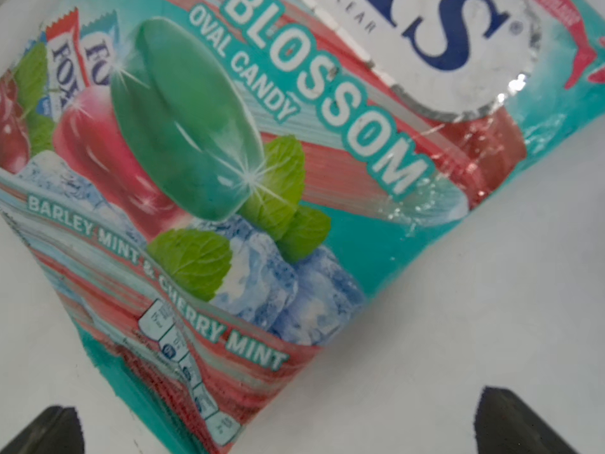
Out of the surface at (21,7) and the surface at (153,276), closest to the camera is the surface at (153,276).
The range from the camera to the surface at (479,78) is 98 mm.
The surface at (453,204) lies at roughly 102 mm from the camera.
The distance between the camera and the surface at (595,237) comes out to 122 mm.
The camera depth at the surface at (149,280) is 116 mm.
The estimated depth of the surface at (501,261) from the camera is 126 mm.
